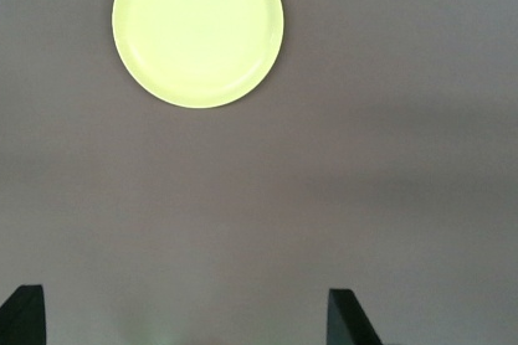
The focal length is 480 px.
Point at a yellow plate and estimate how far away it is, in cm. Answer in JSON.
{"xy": [196, 11], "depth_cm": 52.8}
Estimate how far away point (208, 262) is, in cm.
62.7
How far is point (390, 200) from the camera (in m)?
0.590
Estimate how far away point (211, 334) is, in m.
0.662
